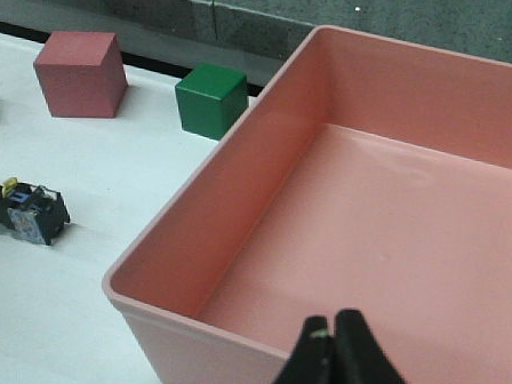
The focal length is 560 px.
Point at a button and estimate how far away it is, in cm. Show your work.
Position in the image: (20, 206)
Opposite edges: (10, 230), (24, 181)
Apparent size = √((24 − 10)² + (230 − 181)²) = 51 px
True size ≈ 3.8 cm
Depth = focal length × true size ÷ apparent size = 560 × 3.8 ÷ 51 = 41.7 cm
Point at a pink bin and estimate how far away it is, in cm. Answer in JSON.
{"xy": [186, 343], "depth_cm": 29.5}
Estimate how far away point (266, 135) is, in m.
0.435
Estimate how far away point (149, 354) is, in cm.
32.7
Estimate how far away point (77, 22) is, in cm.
60.7
